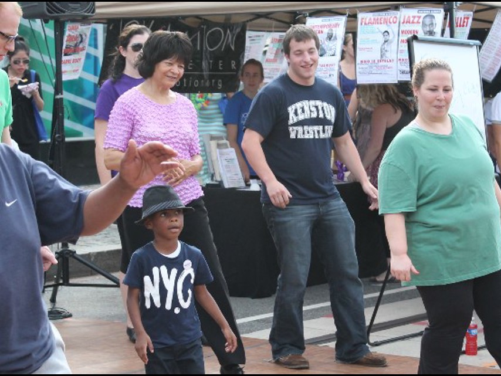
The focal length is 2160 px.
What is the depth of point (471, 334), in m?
13.80
